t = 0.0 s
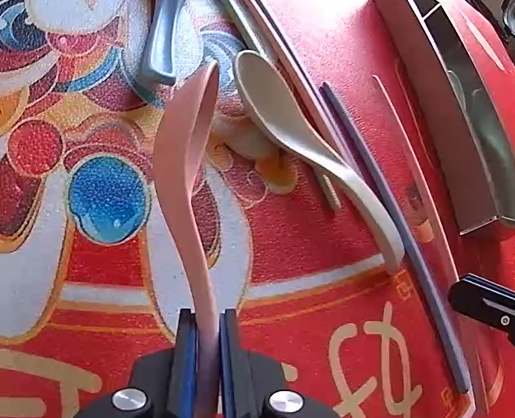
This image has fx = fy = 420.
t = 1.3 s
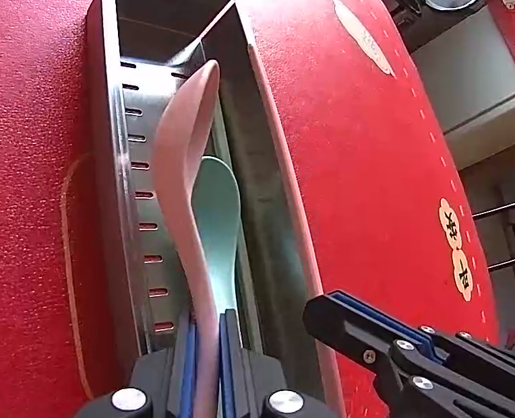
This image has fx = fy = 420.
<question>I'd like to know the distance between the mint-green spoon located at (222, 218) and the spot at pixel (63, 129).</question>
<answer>8.8 cm</answer>
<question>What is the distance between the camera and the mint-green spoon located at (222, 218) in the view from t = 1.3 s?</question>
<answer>19.8 cm</answer>
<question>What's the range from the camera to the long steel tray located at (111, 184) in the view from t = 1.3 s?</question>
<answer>16.0 cm</answer>
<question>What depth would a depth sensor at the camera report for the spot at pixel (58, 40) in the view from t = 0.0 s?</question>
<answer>17.7 cm</answer>
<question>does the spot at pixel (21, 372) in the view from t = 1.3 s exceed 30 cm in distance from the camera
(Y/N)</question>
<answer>N</answer>
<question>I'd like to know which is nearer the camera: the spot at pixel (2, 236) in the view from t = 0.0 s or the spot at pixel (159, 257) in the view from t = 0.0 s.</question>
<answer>the spot at pixel (2, 236) in the view from t = 0.0 s</answer>
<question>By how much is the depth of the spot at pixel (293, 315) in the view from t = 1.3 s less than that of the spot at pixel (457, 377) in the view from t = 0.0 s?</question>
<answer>3.2 cm</answer>
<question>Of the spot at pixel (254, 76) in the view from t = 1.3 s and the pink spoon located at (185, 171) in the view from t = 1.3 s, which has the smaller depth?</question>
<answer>the pink spoon located at (185, 171) in the view from t = 1.3 s</answer>
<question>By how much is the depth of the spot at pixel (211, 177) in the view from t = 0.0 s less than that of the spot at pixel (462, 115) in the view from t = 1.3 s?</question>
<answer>138.6 cm</answer>
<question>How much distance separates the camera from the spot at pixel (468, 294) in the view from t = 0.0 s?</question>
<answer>21.0 cm</answer>
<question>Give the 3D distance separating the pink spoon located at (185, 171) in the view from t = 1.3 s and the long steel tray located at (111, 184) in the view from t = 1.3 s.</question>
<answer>5.5 cm</answer>
